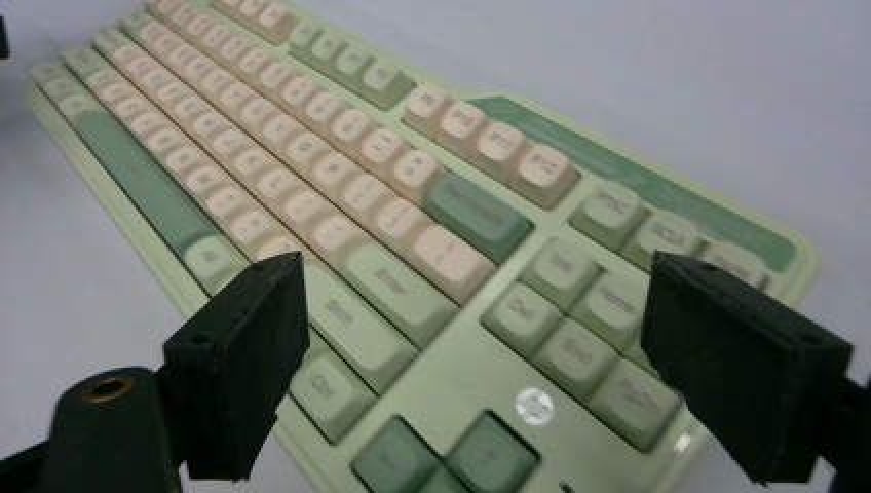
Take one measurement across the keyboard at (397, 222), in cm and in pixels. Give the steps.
Real size ≈ 14.7 cm
Edge pixels: (286, 448), (462, 93)
Apparent size = sqrt((462 - 286)^2 + (448 - 93)^2) = 396 px
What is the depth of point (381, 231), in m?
0.16
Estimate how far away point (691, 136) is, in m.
0.20
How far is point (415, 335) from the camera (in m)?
0.14
